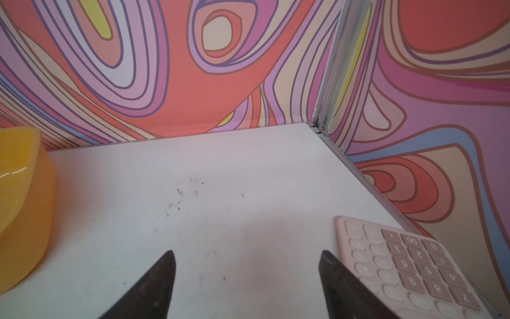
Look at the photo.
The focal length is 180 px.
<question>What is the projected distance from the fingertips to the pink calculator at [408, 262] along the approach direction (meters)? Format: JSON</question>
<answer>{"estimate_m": 0.065}</answer>
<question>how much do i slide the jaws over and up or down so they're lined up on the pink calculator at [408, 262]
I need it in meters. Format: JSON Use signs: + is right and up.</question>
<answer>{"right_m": 0.175, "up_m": -0.092}</answer>
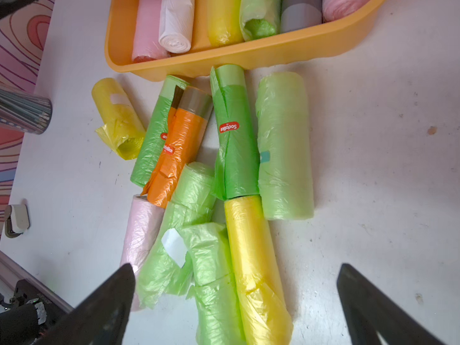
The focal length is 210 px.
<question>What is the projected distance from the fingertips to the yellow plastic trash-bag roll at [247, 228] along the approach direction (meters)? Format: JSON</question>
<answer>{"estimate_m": 0.101}</answer>
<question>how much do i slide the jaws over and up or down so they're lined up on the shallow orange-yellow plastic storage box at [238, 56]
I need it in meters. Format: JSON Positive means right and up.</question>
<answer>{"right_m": 0.001, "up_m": 0.074}</answer>
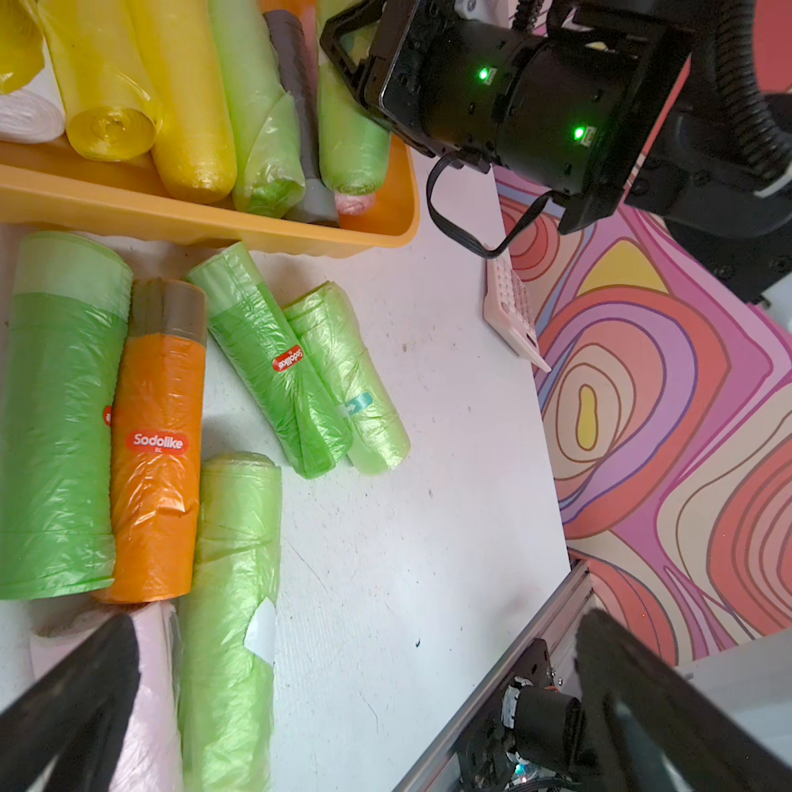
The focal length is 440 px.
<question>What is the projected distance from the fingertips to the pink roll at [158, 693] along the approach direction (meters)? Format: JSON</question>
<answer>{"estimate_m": 0.053}</answer>
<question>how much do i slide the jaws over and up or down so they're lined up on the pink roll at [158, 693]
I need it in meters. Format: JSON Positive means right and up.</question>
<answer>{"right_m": -0.084, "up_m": -0.108}</answer>
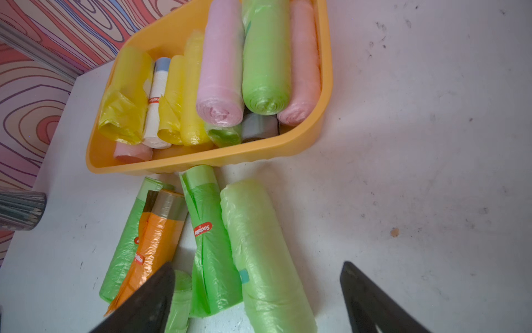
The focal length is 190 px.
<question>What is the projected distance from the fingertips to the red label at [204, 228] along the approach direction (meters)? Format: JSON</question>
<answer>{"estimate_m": 0.090}</answer>
